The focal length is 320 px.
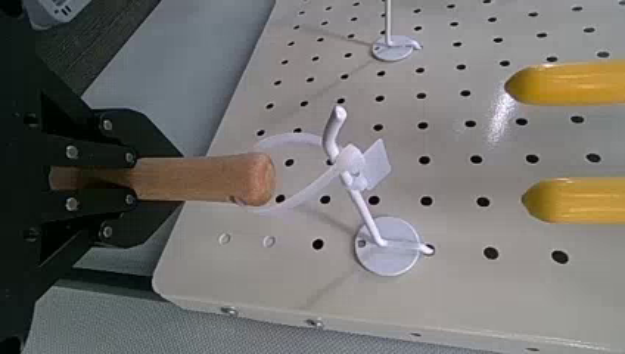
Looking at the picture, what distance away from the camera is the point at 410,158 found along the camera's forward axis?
0.20 m

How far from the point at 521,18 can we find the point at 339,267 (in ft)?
0.80

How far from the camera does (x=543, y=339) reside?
0.429ft

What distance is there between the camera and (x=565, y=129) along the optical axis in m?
0.18

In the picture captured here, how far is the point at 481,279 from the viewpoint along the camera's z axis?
14.8cm

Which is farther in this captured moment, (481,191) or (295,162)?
(295,162)

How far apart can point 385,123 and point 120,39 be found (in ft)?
1.47

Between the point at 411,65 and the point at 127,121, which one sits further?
the point at 411,65

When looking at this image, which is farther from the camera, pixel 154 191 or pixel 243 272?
pixel 243 272

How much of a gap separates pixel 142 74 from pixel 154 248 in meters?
0.26

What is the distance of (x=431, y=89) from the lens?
22.7cm

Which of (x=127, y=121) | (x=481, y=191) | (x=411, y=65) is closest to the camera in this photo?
(x=127, y=121)

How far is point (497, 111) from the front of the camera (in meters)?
0.20

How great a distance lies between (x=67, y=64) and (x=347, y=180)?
1.494ft

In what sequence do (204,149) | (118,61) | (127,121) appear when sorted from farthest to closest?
1. (118,61)
2. (204,149)
3. (127,121)

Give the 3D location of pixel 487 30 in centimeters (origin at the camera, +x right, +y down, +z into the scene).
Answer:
(13.7, -11.8, 25.1)

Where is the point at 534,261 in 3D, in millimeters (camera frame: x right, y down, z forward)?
(103, 39, 147)

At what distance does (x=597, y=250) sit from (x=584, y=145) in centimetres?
6.4

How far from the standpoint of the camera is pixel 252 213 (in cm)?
19.9

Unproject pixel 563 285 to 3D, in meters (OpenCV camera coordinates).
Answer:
(0.110, 0.047, 0.139)

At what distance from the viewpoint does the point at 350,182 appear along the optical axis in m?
0.11

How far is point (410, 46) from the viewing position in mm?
256
